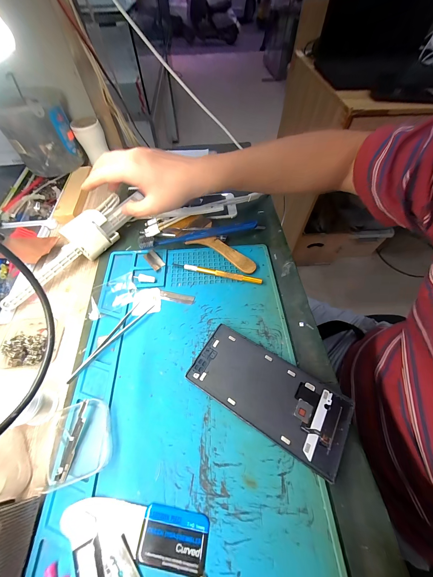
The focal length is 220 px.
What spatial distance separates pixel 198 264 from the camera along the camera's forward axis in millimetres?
334

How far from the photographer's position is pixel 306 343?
0.873 feet

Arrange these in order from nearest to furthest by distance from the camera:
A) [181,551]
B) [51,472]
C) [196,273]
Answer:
1. [181,551]
2. [51,472]
3. [196,273]

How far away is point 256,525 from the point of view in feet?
0.600

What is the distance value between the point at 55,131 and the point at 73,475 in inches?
20.65

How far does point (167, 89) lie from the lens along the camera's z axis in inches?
61.19

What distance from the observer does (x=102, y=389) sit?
0.241 meters

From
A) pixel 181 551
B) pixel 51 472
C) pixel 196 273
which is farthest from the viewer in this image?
pixel 196 273

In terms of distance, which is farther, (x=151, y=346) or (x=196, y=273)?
(x=196, y=273)

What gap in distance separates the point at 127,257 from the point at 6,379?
0.202 m

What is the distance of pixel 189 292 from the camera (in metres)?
0.306

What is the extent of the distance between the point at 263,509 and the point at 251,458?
1.40 inches

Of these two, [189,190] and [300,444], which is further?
[189,190]

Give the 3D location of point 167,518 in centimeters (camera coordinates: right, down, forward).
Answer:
(-4.2, 19.6, 18.4)

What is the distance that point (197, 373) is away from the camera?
240 mm

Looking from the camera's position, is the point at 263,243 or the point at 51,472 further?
the point at 263,243

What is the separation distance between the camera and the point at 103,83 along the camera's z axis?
0.362 m

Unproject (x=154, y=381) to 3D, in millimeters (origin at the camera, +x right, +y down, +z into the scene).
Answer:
(-71, 106, 247)

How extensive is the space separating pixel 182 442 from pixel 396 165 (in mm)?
386

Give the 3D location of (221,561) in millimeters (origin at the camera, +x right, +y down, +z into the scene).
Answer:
(4, 218, 173)

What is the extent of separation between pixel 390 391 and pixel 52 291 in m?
0.501

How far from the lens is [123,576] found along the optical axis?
6.63 inches

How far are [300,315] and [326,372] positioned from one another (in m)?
0.072
